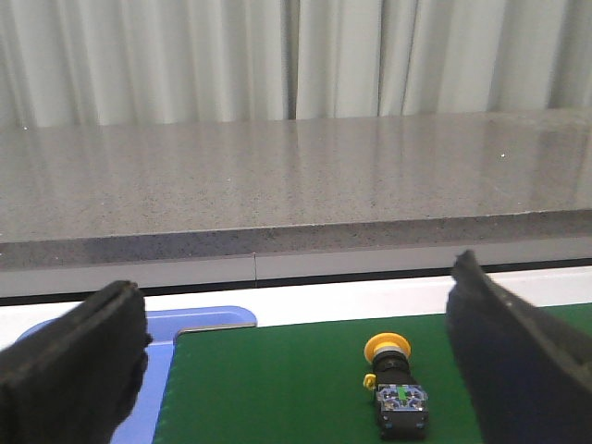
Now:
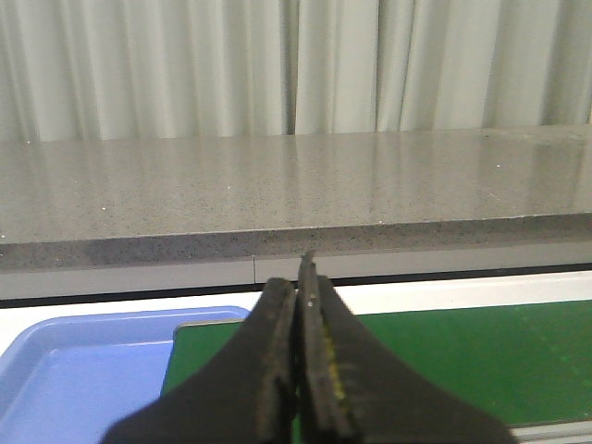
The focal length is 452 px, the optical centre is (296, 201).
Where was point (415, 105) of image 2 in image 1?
[419, 89]
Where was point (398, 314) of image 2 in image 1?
[400, 319]
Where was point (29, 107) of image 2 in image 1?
[25, 93]
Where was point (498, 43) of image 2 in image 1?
[504, 25]
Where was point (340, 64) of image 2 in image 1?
[342, 47]
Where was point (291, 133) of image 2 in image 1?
[293, 118]
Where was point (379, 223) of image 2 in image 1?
[382, 220]
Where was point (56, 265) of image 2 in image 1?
[56, 264]
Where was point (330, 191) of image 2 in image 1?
[332, 184]
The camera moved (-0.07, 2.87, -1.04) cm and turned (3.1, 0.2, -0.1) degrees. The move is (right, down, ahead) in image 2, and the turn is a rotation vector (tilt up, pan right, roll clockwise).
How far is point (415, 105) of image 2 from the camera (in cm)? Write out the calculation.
Same point in image 1: (419, 89)
Lens distortion: small
Without the rotation = (419, 89) rotated by (-3.1, -0.2, 0.1) degrees = (416, 115)
Shift in y = 115 − 105 = 10 px
Pixels from centre = 115 − 201 = -86 px
Depth = (focal length × move down − pixels from centre × move ahead) / shift = (452 × 2.87 − (-86) × (-1.04)) / 10 = (1297.24 − 89.44) / 10 = 1207.8 / 10 = 120.8 cm
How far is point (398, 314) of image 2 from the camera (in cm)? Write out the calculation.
Same point in image 1: (400, 319)
Lens distortion: small
Without the rotation = (400, 319) rotated by (-3.1, -0.2, 0.1) degrees = (400, 346)
Shift in y = 346 − 314 = 32 px
Pixels from centre = 346 − 201 = 145 px
Depth = (focal length × move down − pixels from centre × move ahead) / shift = (452 × 2.87 − 145 × (-1.04)) / 32 = (1297.24 − (-150.8)) / 32 = 1448.04 / 32 = 45.3 cm
